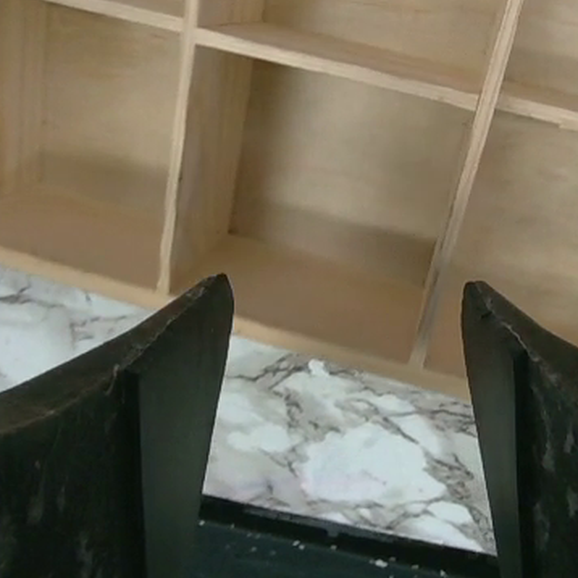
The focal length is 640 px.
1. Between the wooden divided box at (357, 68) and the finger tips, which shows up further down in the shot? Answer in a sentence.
In the shot, the finger tips appear further down.
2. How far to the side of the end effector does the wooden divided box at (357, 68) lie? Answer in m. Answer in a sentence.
It comes to 0.003 m right.
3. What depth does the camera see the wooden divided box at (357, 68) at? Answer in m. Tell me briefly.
Estimated at 0.156 m.
